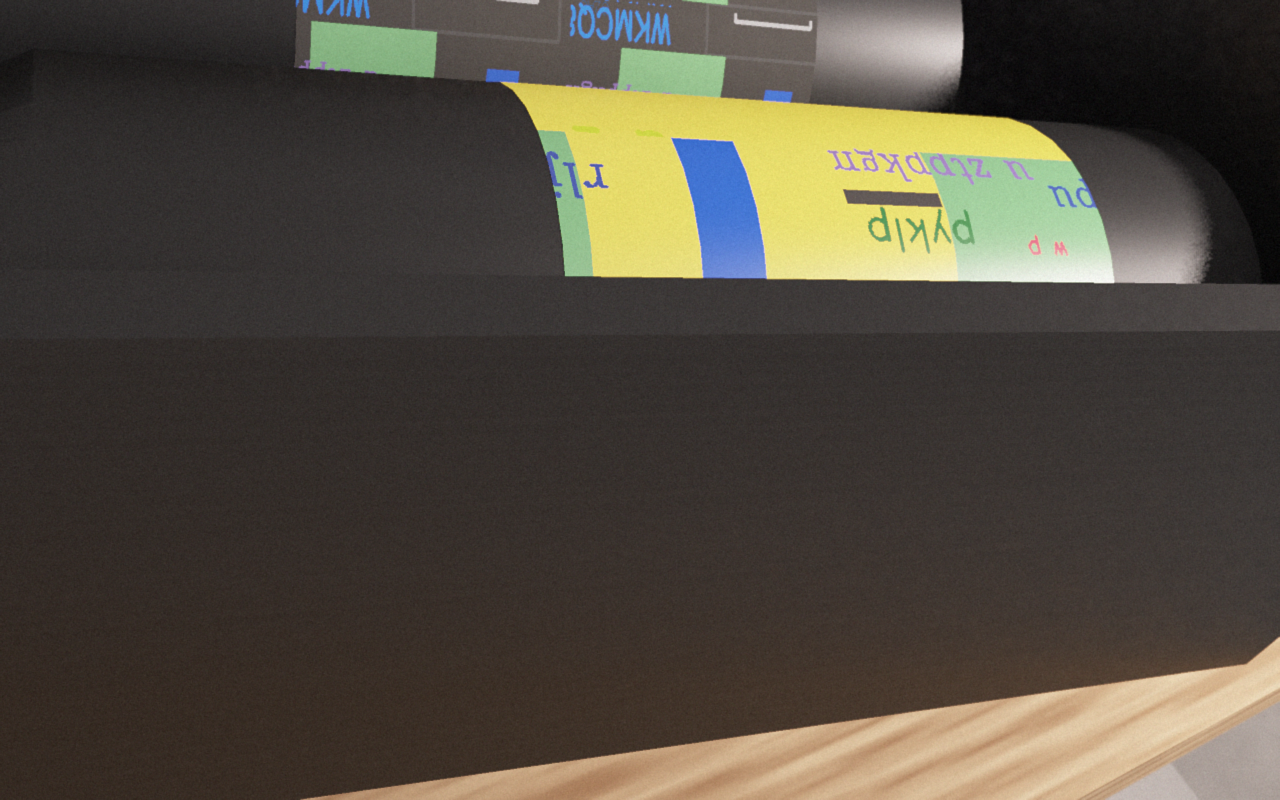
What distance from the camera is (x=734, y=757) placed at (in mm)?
270

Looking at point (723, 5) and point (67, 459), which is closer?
point (67, 459)

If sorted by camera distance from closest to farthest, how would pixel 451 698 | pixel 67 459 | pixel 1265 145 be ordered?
pixel 67 459
pixel 451 698
pixel 1265 145

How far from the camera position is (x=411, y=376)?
0.157m

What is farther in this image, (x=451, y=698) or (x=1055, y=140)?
(x=1055, y=140)

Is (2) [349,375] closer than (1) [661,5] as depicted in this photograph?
Yes

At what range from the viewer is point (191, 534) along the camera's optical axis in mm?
169

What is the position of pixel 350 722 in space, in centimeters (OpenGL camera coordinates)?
(-4.7, -5.2, -22.0)

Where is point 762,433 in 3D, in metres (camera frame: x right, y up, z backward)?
(0.017, -0.005, -0.188)

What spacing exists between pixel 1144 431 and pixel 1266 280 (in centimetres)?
11.3

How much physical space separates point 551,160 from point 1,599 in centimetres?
10.8

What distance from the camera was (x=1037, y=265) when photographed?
0.260 m

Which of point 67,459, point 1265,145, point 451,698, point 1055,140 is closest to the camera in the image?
point 67,459

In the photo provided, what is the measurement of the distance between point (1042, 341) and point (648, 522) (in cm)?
6.1

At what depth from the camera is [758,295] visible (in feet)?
0.572

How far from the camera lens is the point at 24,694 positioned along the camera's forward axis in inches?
7.34

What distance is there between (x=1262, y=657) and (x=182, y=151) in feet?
0.899

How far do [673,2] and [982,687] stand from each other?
0.525 feet

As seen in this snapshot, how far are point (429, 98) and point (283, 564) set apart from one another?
0.089m

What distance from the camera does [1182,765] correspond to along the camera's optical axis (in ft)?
4.263

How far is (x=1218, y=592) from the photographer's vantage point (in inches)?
11.25

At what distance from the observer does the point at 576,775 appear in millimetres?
257

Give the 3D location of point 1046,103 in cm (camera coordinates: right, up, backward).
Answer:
(11.1, 8.1, -37.4)
